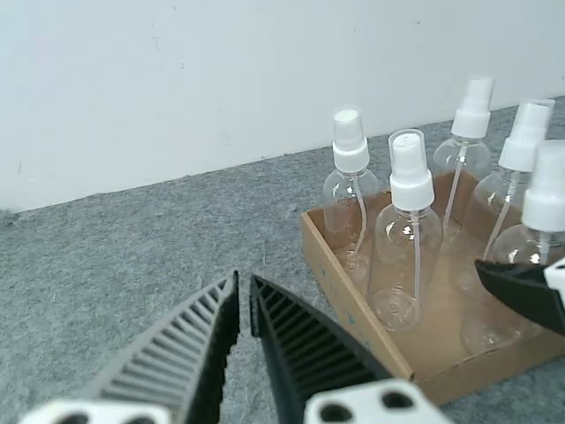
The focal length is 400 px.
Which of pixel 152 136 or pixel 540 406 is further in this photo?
pixel 152 136

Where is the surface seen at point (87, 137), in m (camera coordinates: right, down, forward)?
(-0.234, -0.093, 0.484)

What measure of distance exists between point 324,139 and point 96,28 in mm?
297

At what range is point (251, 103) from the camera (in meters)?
0.495

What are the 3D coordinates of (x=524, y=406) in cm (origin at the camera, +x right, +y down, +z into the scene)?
(15.7, 12.4, 25.7)

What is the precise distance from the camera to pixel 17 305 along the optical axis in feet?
1.288

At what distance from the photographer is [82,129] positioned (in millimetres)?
476

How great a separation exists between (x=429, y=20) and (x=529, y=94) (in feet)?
0.691

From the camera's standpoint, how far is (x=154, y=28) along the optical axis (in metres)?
0.422

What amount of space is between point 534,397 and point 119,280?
1.188 ft

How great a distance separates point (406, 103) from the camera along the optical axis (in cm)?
53.6

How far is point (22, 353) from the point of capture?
346 millimetres

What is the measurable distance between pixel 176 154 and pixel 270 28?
0.194 m

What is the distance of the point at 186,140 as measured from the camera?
0.509 metres

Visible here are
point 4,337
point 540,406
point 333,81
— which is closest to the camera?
point 540,406

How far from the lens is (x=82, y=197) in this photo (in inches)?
21.06

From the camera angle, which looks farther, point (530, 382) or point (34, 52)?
point (34, 52)

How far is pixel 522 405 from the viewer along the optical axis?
10.13 inches

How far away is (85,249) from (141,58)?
21.8cm

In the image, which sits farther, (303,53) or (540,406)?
(303,53)

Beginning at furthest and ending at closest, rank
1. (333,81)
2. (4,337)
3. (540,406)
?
(333,81) → (4,337) → (540,406)

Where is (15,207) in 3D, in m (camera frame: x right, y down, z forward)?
(-0.351, -0.010, 0.527)

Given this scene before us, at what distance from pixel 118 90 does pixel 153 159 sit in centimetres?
9.7
